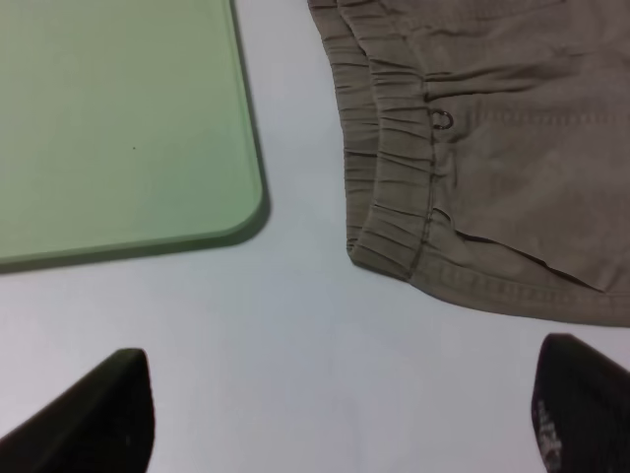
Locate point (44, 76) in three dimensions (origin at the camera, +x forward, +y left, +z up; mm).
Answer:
(456, 203, 119)

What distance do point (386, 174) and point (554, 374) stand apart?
0.33 m

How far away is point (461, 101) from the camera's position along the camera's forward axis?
1.544ft

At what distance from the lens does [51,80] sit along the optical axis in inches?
17.90

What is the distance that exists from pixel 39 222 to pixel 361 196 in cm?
21.3

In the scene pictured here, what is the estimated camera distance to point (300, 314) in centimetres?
37.2

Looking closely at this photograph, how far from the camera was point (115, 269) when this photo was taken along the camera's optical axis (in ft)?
1.25

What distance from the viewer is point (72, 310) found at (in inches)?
14.35

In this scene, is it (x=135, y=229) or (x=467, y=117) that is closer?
(x=135, y=229)

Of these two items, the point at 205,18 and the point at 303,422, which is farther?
the point at 205,18

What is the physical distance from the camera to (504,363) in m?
0.36

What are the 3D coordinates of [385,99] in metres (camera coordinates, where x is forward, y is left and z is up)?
(0.459, -0.054, 0.103)

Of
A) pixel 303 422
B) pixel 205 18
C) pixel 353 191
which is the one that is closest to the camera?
pixel 303 422

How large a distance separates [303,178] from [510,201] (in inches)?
5.69

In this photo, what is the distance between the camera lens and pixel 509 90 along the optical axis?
1.540 feet

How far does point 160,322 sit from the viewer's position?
0.36m

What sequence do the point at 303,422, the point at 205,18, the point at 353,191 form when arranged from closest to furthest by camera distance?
1. the point at 303,422
2. the point at 353,191
3. the point at 205,18

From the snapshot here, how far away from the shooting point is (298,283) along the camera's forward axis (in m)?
0.38

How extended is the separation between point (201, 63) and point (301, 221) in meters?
0.16

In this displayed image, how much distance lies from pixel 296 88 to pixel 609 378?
414 mm

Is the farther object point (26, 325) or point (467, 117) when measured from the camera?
point (467, 117)

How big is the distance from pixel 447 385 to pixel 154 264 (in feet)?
0.64

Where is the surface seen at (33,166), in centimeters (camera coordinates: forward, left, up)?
(41.3, 19.1, 4.7)
